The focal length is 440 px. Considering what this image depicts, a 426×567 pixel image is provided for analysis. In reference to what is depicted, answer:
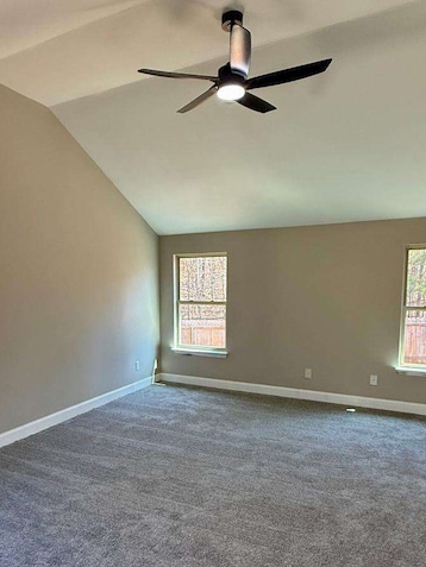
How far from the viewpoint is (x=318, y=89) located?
12.0ft

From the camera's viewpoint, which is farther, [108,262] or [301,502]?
[108,262]

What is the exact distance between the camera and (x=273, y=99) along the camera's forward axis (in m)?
3.83

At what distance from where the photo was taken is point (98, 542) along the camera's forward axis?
2.37m

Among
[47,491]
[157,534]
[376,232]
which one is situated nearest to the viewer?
[157,534]

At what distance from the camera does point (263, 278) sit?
232 inches

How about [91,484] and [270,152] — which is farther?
[270,152]

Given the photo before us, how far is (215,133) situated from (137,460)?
3096mm

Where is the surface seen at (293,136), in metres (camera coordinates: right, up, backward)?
(0.70, 1.30, -4.21)

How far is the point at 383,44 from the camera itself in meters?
3.17

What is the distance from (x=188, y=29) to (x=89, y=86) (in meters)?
1.28

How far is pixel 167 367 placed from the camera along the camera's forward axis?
21.3 ft

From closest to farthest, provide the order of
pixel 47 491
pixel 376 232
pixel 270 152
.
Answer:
pixel 47 491 → pixel 270 152 → pixel 376 232

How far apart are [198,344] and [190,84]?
3.69m

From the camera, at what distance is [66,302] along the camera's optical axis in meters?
4.60

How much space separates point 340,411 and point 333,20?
3863 millimetres

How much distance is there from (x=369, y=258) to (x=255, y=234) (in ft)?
4.73

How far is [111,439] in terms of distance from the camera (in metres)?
4.03

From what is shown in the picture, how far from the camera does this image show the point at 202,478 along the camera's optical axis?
10.7 feet

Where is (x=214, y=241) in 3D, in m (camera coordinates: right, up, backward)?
(-0.01, 0.55, -6.21)

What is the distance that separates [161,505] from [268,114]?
328 centimetres

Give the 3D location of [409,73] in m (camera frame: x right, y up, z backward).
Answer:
(1.34, 1.44, -3.38)

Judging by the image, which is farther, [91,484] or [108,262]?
[108,262]
